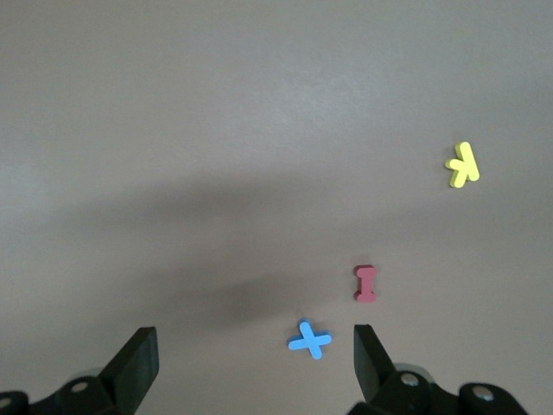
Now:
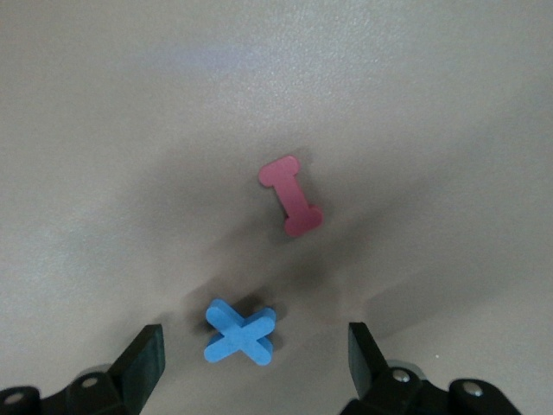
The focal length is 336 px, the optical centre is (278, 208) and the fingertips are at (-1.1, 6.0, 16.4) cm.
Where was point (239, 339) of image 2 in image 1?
[310, 342]
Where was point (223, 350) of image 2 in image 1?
[299, 345]
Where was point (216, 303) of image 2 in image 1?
[305, 320]
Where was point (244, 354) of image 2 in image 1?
[309, 350]
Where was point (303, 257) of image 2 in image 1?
[357, 312]
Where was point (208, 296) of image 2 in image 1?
[302, 316]
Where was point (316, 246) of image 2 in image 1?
[368, 310]
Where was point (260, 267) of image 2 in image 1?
[334, 310]
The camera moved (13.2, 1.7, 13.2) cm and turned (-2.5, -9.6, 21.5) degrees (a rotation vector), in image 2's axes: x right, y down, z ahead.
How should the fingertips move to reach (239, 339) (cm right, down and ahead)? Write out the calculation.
In image 1: (310, 342)
Lens distortion: small
Corrected for the turn = (310, 342) rotated by (2.5, 9.6, -21.5) degrees = (412, 299)
Shift in x = 412 - 239 = 173 px
Pixels from centre = 412 - 278 = 134 px
Depth = (focal length * move right - pixels from centre * move ahead) / shift = (336 * 13.2 - 134 * 13.2) / 173 = (4435.2 - 1768.8) / 173 = 2666.4 / 173 = 15.4 cm
Right of the camera = (x - centre x) * depth / focal length = (239 - 278) * 15.4 / 336 = -1.8 cm
Down from the camera = (y - centre y) * depth / focal length = (339 - 208) * 15.4 / 336 = 6.0 cm
From the fingertips = (right, down, depth) - fingertips = (-1.8, 6.0, 15.4) - (-1.1, 6.0, 16.4) = (-0.7, 0.0, -1.0) cm
Would the fingertips close on that exact spot? yes
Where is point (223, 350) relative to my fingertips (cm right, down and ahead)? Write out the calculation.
In image 1: (299, 345)
Lens distortion: small
Corrected for the turn = (299, 345) rotated by (2.5, 9.6, -21.5) degrees = (402, 305)
Shift in x = 402 - 223 = 179 px
Pixels from centre = 402 - 278 = 124 px
Depth = (focal length * move right - pixels from centre * move ahead) / shift = (336 * 13.2 - 124 * 13.2) / 179 = (4435.2 - 1636.8) / 179 = 2798.4 / 179 = 15.6 cm
Right of the camera = (x - centre x) * depth / focal length = (223 - 278) * 15.6 / 336 = -2.6 cm
Down from the camera = (y - centre y) * depth / focal length = (350 - 208) * 15.6 / 336 = 6.6 cm
From the fingertips = (right, down, depth) - fingertips = (-2.6, 6.6, 15.6) - (-1.1, 6.0, 16.4) = (-1.5, 0.6, -0.8) cm
Would the fingertips close on that exact spot? yes
